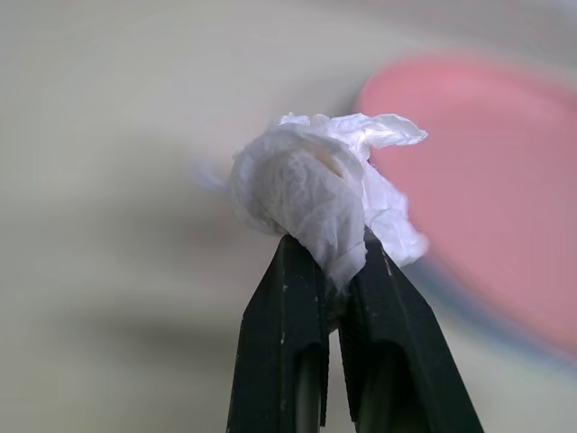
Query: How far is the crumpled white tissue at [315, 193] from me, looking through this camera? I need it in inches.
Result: I'd say 2.9 inches.
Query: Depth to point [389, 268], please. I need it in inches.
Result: Point [389, 268] sits about 2.8 inches away.
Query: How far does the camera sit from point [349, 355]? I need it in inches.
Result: It's about 2.7 inches away.
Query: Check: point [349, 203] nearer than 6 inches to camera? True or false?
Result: True.
